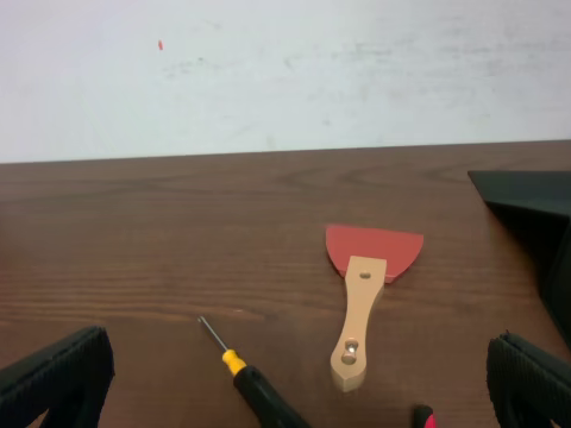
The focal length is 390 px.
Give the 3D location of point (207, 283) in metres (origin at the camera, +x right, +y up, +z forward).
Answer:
(-0.073, -0.066, 0.368)

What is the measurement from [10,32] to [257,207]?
1.458ft

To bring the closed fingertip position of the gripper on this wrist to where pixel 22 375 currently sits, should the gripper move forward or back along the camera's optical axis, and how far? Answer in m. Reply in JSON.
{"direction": "back", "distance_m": 0.026}

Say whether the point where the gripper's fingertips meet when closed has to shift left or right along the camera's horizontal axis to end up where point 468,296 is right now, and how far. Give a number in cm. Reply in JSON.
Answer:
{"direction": "right", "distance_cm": 15.4}

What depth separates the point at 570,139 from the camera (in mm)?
579

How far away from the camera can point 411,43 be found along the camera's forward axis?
527 millimetres

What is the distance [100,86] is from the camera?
59.1cm

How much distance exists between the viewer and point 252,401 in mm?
248

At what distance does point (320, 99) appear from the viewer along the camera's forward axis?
57.5 cm

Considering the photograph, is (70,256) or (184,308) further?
(70,256)

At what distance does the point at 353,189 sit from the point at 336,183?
1.10 inches

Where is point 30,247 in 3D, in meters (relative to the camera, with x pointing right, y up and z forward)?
(-0.285, -0.038, 0.442)

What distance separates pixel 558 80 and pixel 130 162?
660 millimetres

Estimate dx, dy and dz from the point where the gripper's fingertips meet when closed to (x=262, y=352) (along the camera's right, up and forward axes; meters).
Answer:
(-0.021, -0.072, 0.200)

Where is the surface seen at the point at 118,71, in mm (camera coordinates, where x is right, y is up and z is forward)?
(-246, 210, 579)

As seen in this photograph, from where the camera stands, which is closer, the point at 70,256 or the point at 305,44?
the point at 70,256

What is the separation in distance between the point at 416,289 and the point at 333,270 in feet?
0.255

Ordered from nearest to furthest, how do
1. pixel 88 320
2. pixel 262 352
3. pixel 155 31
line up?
pixel 262 352
pixel 88 320
pixel 155 31

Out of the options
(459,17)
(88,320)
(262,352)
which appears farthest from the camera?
(459,17)

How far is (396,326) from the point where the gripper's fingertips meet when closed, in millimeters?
234

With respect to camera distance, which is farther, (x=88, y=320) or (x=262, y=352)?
(x=88, y=320)

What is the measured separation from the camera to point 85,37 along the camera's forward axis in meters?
0.557

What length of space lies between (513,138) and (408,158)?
18.1 cm

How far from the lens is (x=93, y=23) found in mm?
548

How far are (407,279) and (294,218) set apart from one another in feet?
0.506

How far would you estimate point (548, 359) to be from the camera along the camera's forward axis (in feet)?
0.245

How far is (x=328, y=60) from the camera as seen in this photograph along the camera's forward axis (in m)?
0.547
